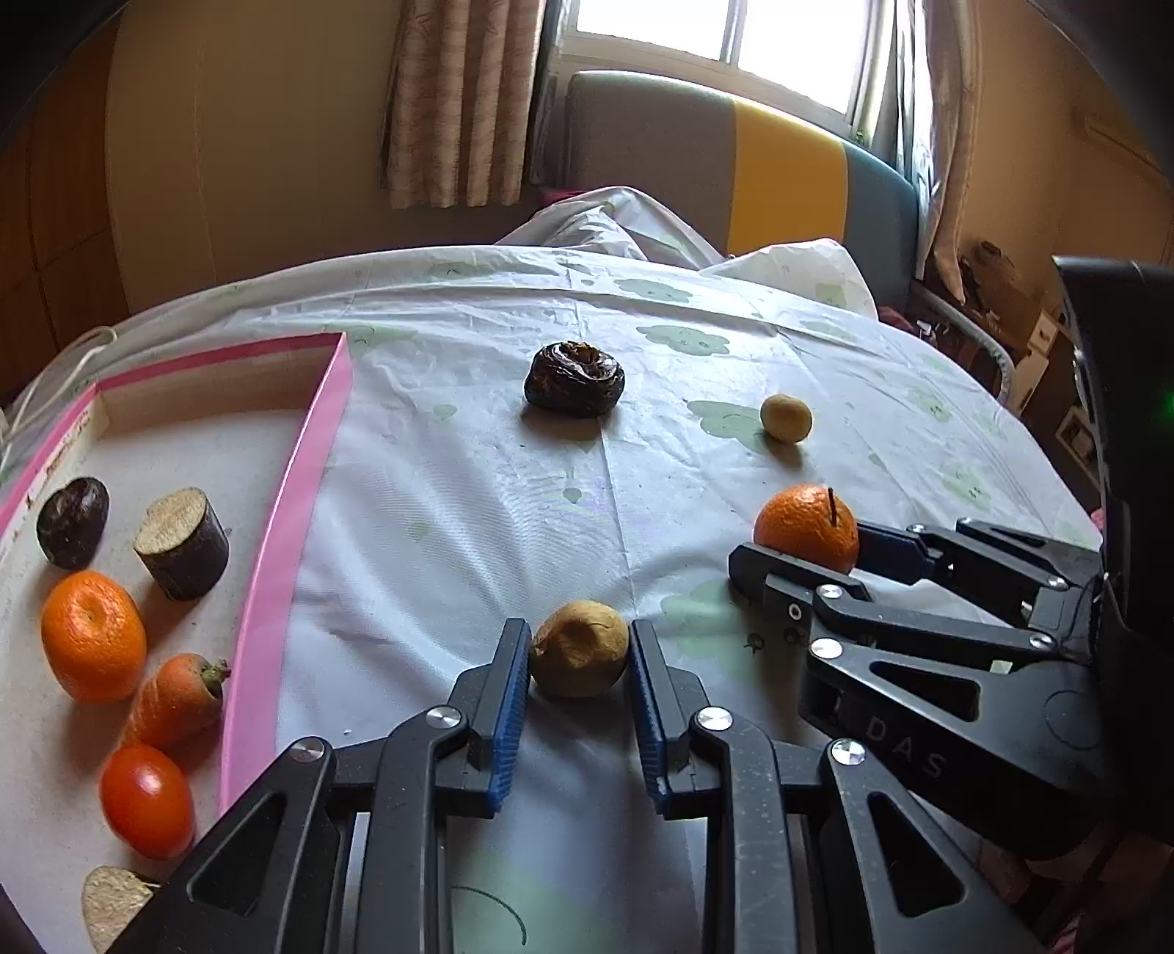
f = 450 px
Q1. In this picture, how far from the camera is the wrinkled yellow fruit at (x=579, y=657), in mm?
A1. about 105 mm

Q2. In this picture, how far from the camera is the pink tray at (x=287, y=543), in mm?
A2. about 117 mm

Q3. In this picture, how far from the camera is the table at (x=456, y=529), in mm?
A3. about 152 mm

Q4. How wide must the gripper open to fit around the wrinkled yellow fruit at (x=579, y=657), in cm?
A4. about 2.4 cm

